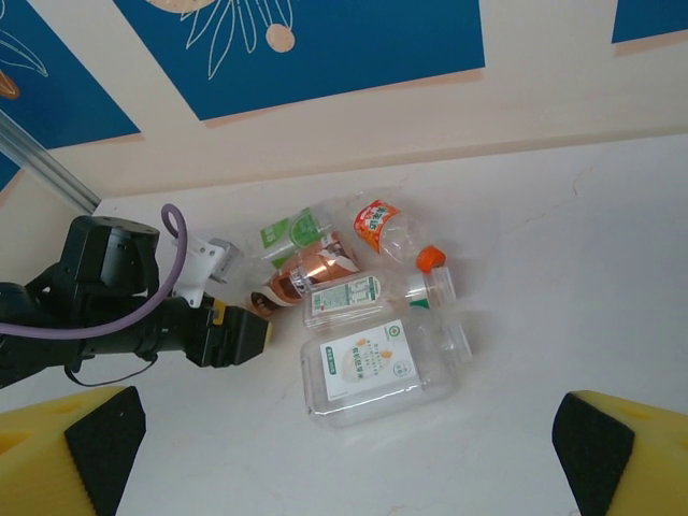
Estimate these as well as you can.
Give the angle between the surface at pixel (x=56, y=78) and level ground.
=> approximately 89°
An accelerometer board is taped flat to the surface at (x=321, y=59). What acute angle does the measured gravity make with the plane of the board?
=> approximately 1°
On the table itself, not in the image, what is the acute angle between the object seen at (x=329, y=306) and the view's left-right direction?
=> approximately 7°
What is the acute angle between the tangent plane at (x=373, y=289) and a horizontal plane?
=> approximately 5°
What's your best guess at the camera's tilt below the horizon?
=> approximately 49°
